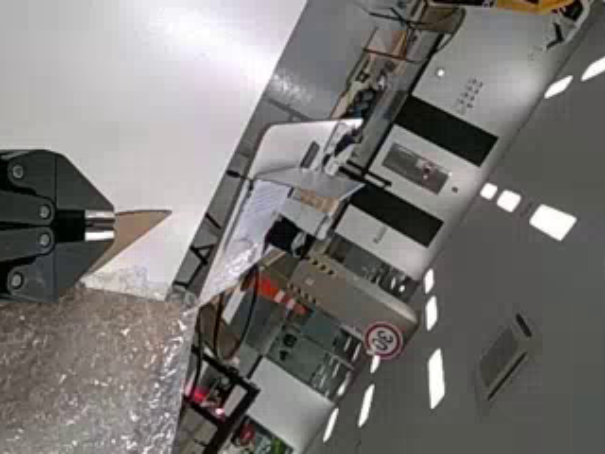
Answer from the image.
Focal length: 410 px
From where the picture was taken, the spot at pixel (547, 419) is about 2974mm away.
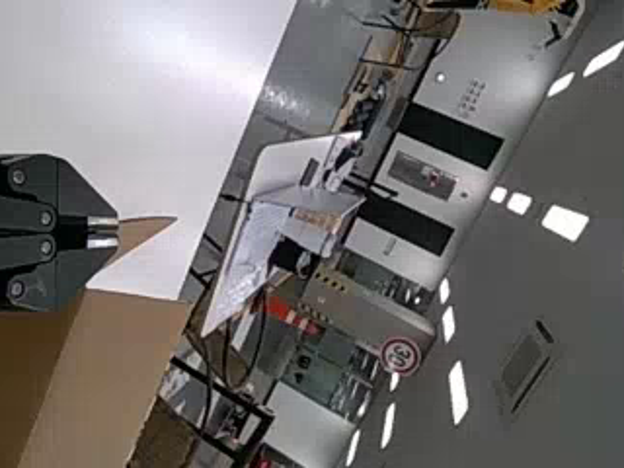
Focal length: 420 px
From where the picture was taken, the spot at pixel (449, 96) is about 9454mm away.
